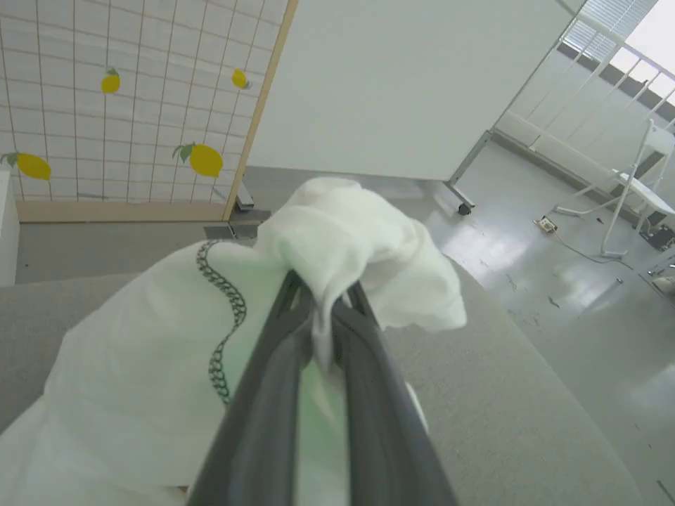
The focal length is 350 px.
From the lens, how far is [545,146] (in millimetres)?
3008

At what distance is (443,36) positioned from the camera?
3.426ft

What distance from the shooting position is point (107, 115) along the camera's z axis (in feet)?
1.987

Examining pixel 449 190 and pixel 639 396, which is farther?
pixel 449 190

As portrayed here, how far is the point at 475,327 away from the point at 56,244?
847 millimetres

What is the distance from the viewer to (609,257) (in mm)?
2201

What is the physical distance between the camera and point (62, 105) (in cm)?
55.3

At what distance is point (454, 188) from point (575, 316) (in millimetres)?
761

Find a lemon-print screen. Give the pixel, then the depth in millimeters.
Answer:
[71,91], 546 millimeters

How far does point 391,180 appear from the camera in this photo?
1625 millimetres

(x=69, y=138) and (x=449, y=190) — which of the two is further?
(x=449, y=190)

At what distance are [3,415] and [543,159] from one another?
359.7 centimetres

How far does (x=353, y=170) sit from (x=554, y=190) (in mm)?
2095

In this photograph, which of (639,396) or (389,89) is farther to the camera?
(639,396)

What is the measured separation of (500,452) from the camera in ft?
1.266

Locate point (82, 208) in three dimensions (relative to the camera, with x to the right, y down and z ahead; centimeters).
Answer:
(-57.9, -10.2, 72.3)

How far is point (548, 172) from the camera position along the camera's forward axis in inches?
117.53

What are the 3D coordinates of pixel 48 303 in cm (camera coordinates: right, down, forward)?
(-25.3, 4.5, 27.8)
